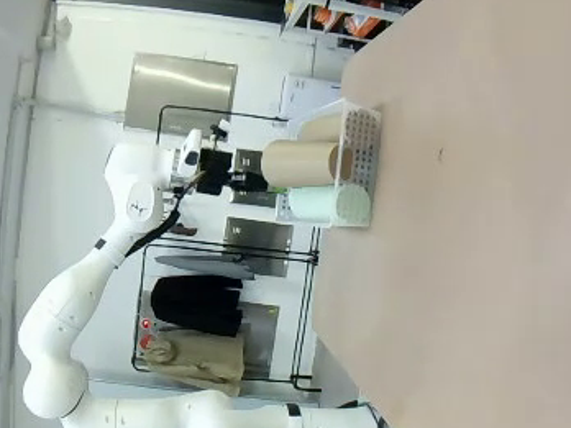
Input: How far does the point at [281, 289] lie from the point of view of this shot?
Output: Approx. 433.5cm.
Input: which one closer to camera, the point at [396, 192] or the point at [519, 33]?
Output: The point at [519, 33].
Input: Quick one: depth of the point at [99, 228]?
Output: Approx. 405.2cm.
